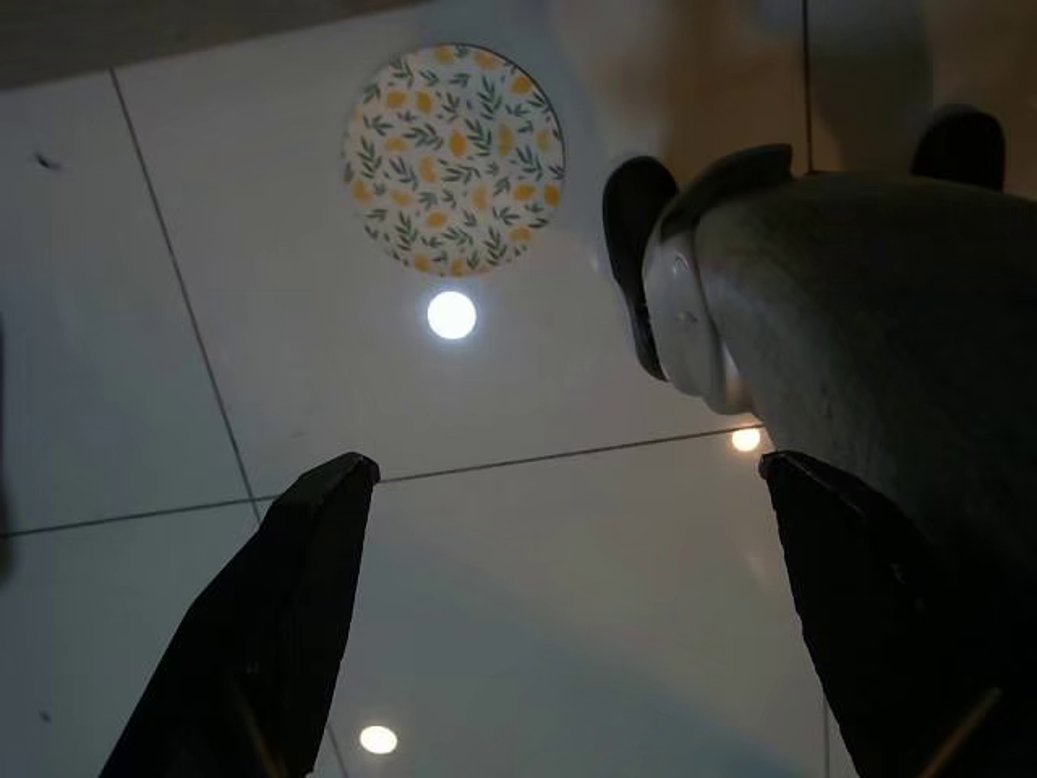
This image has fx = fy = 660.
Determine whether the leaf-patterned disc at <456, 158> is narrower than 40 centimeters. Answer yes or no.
Yes.

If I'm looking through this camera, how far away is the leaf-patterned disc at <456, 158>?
I'd say 58.7 centimeters.

